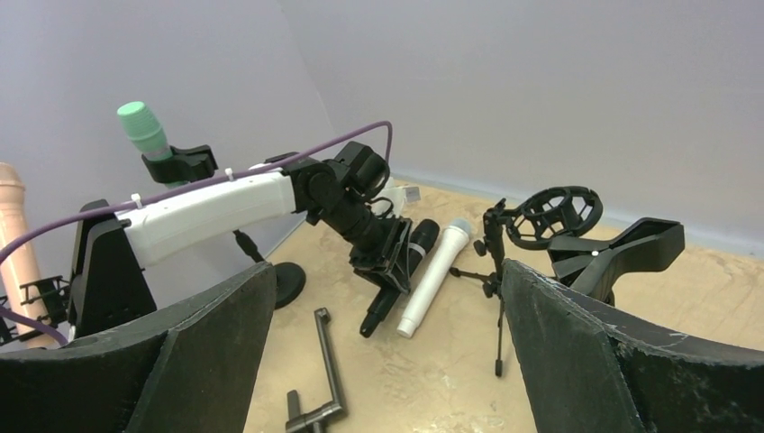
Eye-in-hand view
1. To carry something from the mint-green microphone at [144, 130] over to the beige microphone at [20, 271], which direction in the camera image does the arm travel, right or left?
left
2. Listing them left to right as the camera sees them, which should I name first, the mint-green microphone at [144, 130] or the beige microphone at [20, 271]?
the beige microphone
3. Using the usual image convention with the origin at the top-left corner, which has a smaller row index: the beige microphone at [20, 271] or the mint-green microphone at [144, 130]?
the mint-green microphone
